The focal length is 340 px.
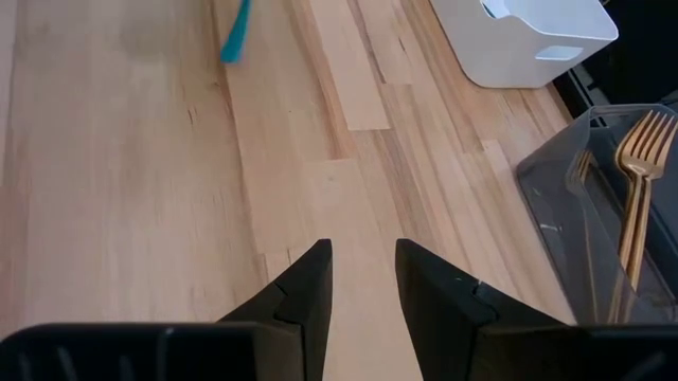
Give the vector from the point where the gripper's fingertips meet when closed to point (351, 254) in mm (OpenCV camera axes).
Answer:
(-1, 26, 140)

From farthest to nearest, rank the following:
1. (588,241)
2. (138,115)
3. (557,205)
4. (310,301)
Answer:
(557,205)
(588,241)
(138,115)
(310,301)

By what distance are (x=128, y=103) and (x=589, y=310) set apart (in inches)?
15.39

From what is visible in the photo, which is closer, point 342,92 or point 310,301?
point 310,301

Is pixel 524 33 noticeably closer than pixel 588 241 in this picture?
No

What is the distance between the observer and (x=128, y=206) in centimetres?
21.6

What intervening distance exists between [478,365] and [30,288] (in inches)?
8.97

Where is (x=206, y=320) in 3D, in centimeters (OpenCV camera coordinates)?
(-7.8, 7.6, 20.4)

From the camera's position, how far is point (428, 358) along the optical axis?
0.265 ft

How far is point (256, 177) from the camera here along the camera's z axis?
0.251 meters

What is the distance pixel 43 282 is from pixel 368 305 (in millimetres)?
191

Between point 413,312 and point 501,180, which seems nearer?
point 413,312

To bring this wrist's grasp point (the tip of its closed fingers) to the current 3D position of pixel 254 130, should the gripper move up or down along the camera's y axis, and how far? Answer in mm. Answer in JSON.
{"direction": "up", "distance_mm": 66}

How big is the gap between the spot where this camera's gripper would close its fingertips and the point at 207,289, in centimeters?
14.2

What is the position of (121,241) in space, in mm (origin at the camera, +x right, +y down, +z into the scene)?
(-131, 30, 207)

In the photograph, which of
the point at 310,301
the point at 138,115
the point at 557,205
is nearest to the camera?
the point at 310,301

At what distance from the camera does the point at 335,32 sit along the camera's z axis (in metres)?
0.340

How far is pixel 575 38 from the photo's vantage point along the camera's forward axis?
1.036ft

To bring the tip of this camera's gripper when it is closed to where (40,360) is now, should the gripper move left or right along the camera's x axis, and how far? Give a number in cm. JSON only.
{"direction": "left", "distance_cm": 4.1}

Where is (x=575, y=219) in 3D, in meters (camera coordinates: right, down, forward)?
(0.196, 0.022, 0.281)

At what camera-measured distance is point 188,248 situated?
0.217m

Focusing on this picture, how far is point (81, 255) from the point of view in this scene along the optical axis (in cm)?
19.7

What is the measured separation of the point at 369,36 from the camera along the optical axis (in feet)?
1.154

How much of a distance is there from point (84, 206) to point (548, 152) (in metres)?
0.354

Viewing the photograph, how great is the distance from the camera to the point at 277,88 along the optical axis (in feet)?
0.948

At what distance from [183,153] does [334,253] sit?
12.7cm

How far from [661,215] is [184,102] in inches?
18.16
